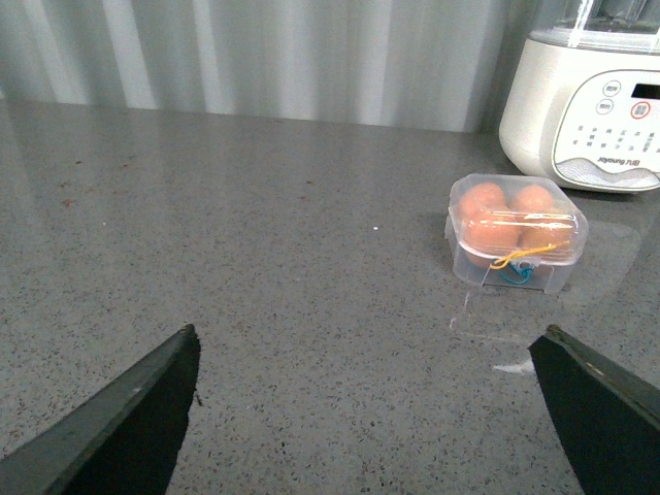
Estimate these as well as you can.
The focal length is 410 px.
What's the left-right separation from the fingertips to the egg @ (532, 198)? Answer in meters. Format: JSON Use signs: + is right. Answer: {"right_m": 0.169}
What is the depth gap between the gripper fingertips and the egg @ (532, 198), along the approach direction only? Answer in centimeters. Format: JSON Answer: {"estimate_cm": 25.7}
